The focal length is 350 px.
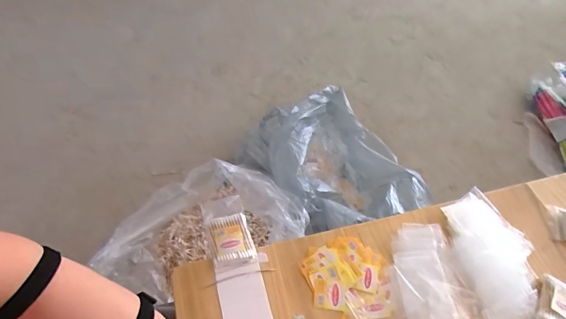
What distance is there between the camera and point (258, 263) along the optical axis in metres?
0.499

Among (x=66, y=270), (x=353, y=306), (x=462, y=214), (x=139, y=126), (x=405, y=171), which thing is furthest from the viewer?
(x=139, y=126)

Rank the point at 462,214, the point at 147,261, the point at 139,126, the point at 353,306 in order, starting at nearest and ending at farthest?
the point at 353,306 < the point at 462,214 < the point at 147,261 < the point at 139,126

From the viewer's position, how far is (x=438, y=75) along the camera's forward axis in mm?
1597

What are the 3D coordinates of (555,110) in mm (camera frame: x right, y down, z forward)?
(1101, -196, 1430)

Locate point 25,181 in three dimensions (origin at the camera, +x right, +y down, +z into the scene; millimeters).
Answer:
(-873, 74, 1202)

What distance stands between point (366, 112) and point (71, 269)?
1.220 m

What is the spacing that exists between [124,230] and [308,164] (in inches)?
22.69

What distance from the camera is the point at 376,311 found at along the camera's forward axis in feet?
1.553

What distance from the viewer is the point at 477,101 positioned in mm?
1548

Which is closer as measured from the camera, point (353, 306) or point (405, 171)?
point (353, 306)

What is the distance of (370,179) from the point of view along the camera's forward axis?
1.114m

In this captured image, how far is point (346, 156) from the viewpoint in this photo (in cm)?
120.2

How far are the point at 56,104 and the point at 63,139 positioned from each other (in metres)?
0.123

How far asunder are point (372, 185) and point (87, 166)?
3.193ft

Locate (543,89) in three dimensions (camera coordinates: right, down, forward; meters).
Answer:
(1.111, -0.298, 1.509)

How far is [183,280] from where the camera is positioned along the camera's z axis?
0.481 meters

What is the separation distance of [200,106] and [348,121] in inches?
23.11

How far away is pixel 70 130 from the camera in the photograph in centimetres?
127.1

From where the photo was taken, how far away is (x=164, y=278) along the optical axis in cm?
86.4

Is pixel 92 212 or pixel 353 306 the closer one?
pixel 353 306

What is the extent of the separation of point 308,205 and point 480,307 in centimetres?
50.1

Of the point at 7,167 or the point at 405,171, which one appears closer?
the point at 405,171
